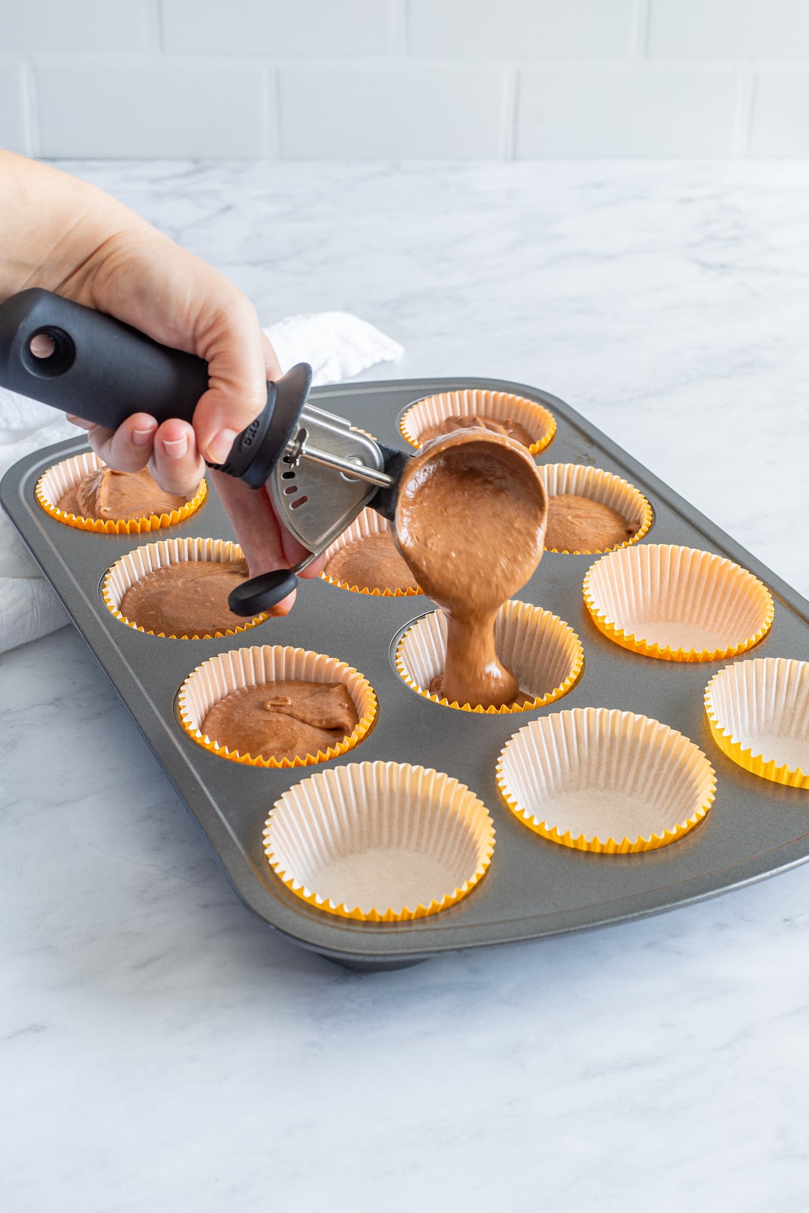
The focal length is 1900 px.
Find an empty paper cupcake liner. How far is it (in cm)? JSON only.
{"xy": [379, 842], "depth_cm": 59.3}
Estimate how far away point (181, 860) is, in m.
0.586
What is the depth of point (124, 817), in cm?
60.2
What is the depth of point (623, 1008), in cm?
54.0
